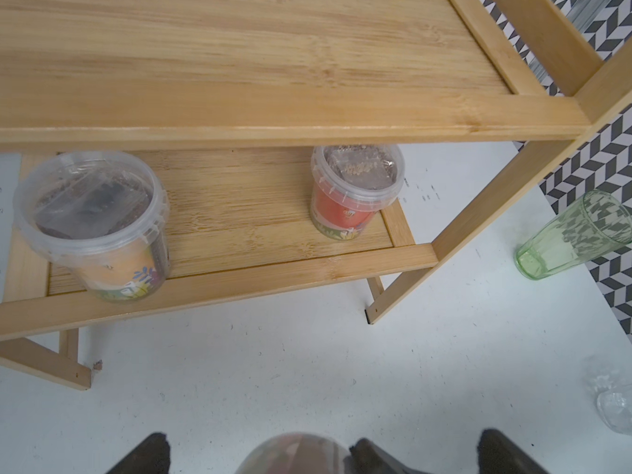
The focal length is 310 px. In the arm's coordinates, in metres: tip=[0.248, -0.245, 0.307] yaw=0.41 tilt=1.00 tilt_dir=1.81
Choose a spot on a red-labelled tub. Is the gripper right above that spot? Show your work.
Red-labelled tub: at (354, 187)
Going straight down, the gripper lands at: (238, 443)
Offset right in the picture ≈ 0.049 m
Offset up in the picture ≈ 0.146 m
Picture right, in the arm's axes = (cos(yaw), sin(yaw)) = (cos(0.41), sin(0.41)) = (0.917, 0.399)
Picture up, in the arm's axes = (-sin(yaw), cos(yaw)) = (-0.399, 0.917)
Move = offset right × picture right + offset up × picture up = 0.049 × (0.917, 0.399) + 0.146 × (-0.399, 0.917) = (-0.013, 0.153) m
New position = tip + move = (0.248, -0.245) + (-0.013, 0.153) = (0.235, -0.092) m
Length of the move = √((-0.013)² + 0.153²) = 0.154 m
Lined up (within 0.02 m)? 0.154 ≥ 0.02, so no
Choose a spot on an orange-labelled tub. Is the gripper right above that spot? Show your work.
Orange-labelled tub: at (103, 232)
Going straight down, the gripper lands at: (238, 443)
Offset right in the picture ≈ -0.095 m
Offset up in the picture ≈ 0.088 m
Picture right, in the arm's axes = (cos(yaw), sin(yaw)) = (cos(0.41), sin(0.41)) = (0.917, 0.399)
Picture up, in the arm's axes = (-sin(yaw), cos(yaw)) = (-0.399, 0.917)
Move = offset right × picture right + offset up × picture up = -0.095 × (0.917, 0.399) + 0.088 × (-0.399, 0.917) = (-0.122, 0.043) m
New position = tip + move = (0.248, -0.245) + (-0.122, 0.043) = (0.126, -0.202) m
Length of the move = √((-0.122)² + 0.043²) = 0.129 m
Lined up (within 0.02 m)? 0.129 ≥ 0.02, so no
